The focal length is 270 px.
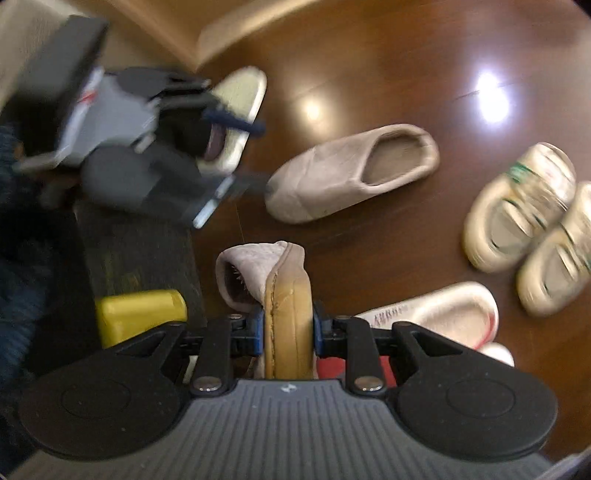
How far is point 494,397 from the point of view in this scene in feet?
0.144

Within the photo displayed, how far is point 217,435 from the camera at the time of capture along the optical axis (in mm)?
42

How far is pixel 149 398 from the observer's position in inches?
1.91

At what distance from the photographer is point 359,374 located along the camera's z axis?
0.206 feet

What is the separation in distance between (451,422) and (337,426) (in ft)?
0.079

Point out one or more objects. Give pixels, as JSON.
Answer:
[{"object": "pale slipper", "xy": [240, 110]}, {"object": "beige slipper", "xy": [284, 295]}]

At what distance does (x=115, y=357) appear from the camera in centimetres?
6.1

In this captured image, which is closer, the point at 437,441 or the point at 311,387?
the point at 437,441

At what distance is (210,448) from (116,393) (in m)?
0.028

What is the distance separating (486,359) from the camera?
0.058 m

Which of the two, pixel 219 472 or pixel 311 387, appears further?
pixel 311 387

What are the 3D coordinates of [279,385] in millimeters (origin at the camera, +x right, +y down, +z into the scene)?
(-3, 33, 59)

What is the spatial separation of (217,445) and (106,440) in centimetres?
2.2

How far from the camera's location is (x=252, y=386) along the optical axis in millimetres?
58

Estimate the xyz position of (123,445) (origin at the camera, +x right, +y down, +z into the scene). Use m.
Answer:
(-0.031, 0.037, 0.034)

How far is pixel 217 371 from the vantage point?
6.3 cm

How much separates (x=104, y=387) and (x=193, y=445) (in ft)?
0.093
